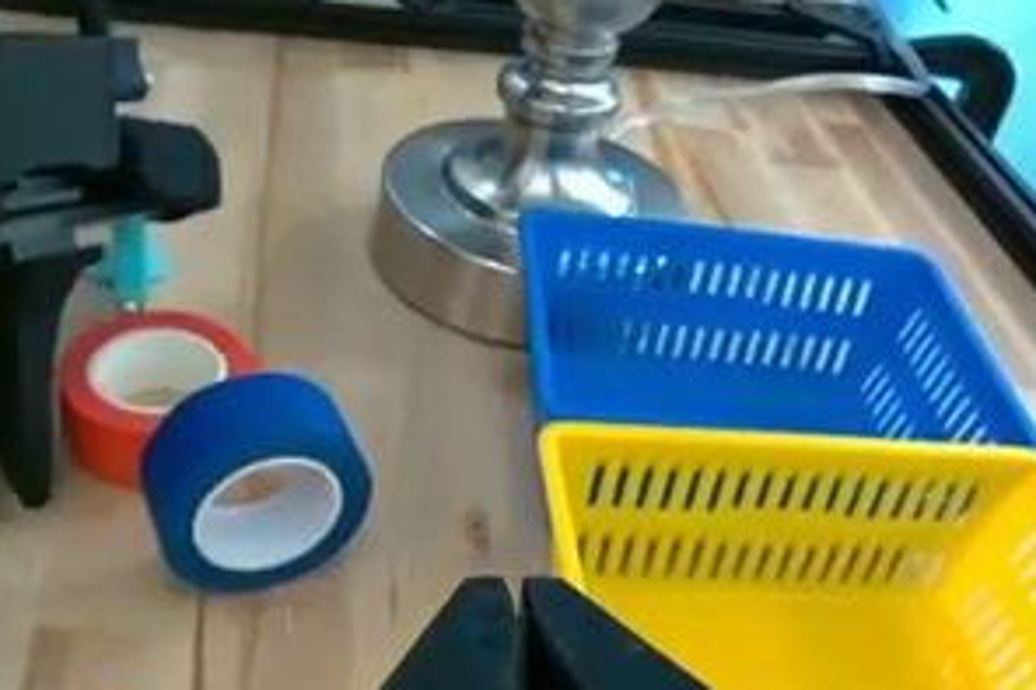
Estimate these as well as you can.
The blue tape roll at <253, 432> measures six centimetres across.
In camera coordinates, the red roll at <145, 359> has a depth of thirty-seven centimetres.
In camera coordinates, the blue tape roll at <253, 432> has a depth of thirty centimetres.
